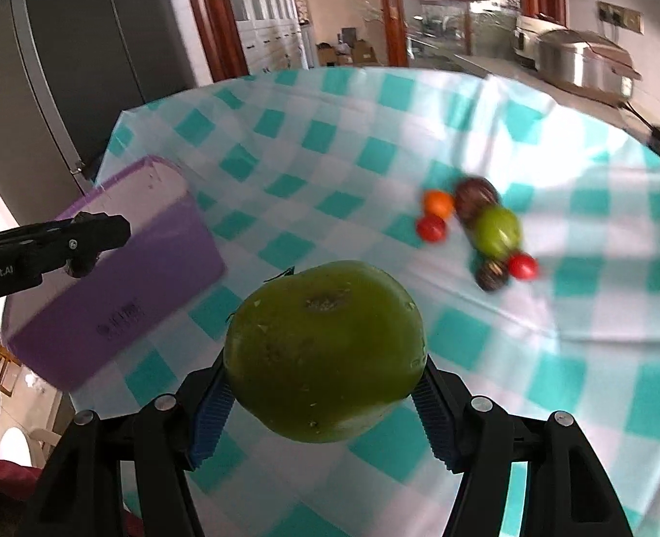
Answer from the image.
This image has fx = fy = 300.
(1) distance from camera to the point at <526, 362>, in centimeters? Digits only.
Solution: 22.2
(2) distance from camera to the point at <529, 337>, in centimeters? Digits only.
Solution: 23.7
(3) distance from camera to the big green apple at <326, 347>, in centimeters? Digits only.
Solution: 7.4
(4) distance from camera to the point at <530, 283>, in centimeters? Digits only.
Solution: 26.9
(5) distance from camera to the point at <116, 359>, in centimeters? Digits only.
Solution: 27.9
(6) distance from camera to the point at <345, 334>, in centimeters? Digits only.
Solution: 7.5
